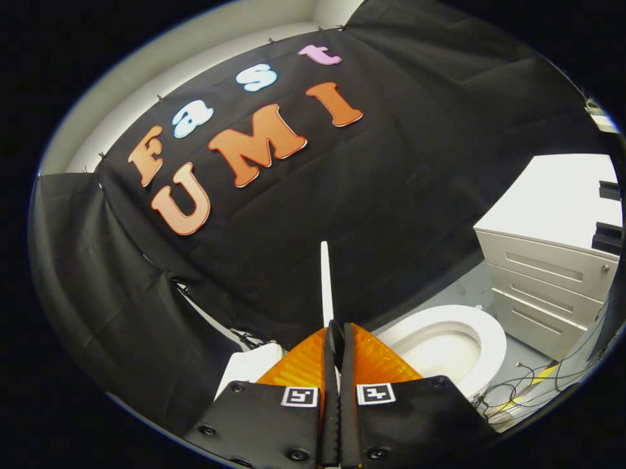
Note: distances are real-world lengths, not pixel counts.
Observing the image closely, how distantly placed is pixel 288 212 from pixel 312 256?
28.6 centimetres

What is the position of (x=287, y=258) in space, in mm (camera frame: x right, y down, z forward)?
(-133, 138, 1078)

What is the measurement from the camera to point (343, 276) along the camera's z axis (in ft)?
3.74

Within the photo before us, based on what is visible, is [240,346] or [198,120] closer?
[198,120]

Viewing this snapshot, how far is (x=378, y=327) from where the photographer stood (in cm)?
129.3

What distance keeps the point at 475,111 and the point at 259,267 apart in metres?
1.68

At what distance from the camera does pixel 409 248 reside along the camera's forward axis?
1137 mm

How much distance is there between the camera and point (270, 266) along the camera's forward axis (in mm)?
1085

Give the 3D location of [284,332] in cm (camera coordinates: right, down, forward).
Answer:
(-20.9, 75.0, 129.3)

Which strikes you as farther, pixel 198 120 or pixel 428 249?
pixel 428 249

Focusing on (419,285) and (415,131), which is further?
(419,285)

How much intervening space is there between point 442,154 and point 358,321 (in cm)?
132.2

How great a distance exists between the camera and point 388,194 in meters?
1.04

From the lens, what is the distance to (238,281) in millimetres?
1107

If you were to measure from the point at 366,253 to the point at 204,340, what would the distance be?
3.656 feet

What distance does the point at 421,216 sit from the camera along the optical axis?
109.2 centimetres

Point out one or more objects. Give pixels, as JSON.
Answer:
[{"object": "toilet lid", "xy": [325, 280]}, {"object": "white drawer cabinet", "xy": [550, 273]}, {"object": "open bowl", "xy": [446, 349]}, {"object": "tank", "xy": [250, 368]}, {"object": "white toilet seat", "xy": [491, 339]}]

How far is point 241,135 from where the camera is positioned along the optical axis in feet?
2.92
